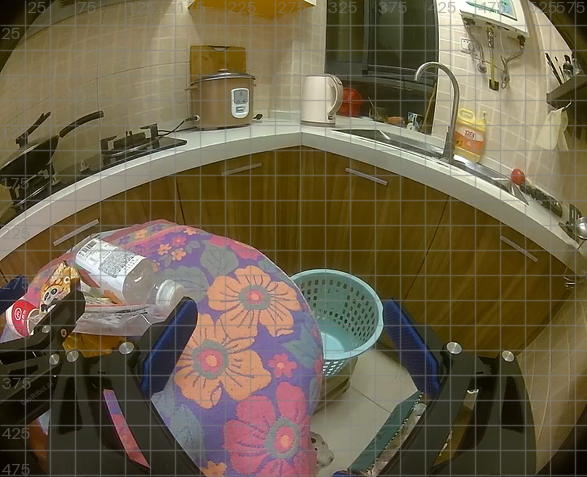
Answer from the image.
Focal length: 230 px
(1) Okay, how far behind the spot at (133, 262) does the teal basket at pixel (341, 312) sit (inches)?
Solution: 17.0
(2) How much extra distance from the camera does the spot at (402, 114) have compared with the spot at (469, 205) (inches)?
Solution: 20.9
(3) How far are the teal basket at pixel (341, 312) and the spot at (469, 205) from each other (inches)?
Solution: 18.7
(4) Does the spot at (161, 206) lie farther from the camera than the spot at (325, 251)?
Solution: no
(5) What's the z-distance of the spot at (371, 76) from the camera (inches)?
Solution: 38.5
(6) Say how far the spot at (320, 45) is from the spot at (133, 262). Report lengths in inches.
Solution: 57.7
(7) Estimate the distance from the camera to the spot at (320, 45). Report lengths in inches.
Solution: 38.9
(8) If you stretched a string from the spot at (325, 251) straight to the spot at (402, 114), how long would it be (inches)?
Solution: 33.1
